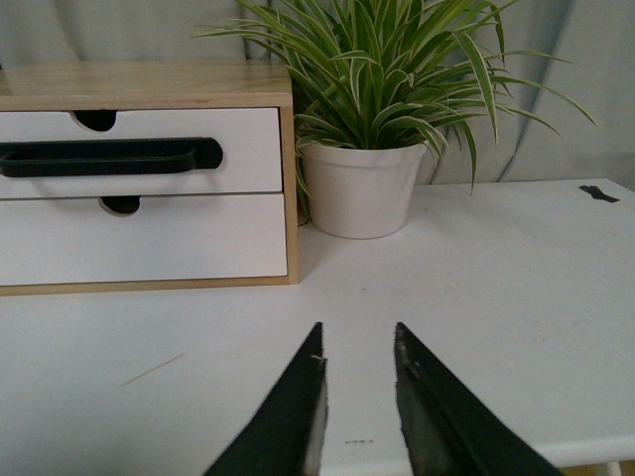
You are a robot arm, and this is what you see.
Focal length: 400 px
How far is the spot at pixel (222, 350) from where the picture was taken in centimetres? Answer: 37.3 centimeters
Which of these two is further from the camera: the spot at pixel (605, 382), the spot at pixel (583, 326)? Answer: the spot at pixel (583, 326)
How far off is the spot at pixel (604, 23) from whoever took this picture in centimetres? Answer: 56.1 centimeters
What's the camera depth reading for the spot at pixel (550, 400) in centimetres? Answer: 32.1 centimeters
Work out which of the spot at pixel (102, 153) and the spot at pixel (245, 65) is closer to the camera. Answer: the spot at pixel (102, 153)
